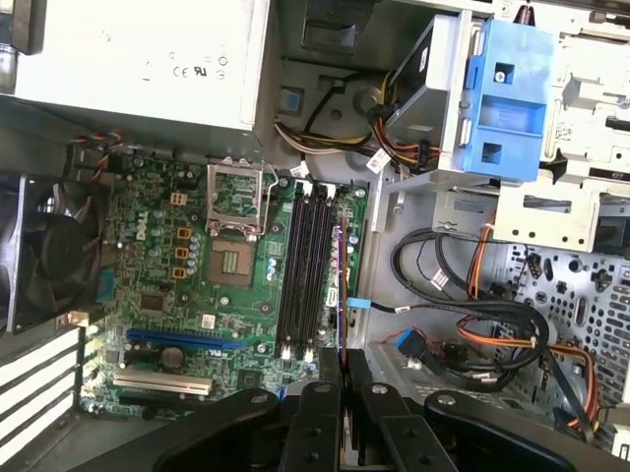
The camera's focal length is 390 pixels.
<question>how far away is the point at <292, 305> from the camera in this shot
(in inches)</question>
<answer>14.3 inches</answer>
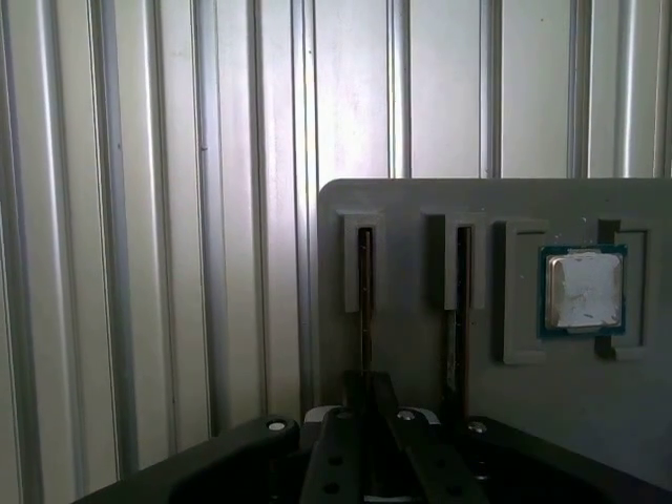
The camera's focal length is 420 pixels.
<question>how far away is the point at <561, 441> from the camera in this shot
(in inches)</question>
<answer>7.0 inches</answer>
